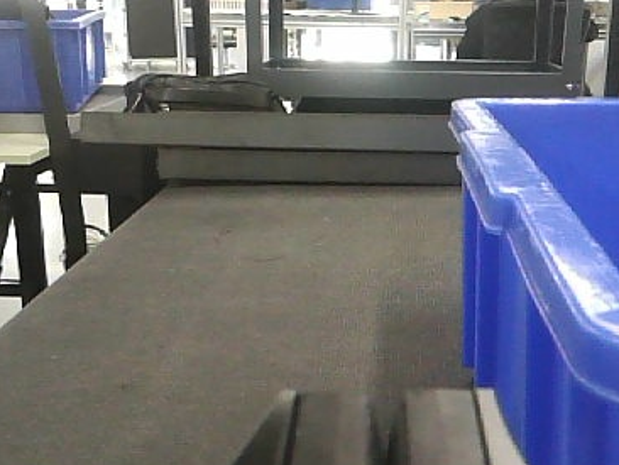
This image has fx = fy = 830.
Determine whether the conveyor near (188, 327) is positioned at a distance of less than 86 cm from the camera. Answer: Yes
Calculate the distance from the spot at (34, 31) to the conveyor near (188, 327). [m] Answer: 0.884 m
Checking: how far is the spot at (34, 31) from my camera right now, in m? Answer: 1.364 m
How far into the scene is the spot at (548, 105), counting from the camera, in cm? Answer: 49.9 cm
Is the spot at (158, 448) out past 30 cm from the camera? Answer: Yes
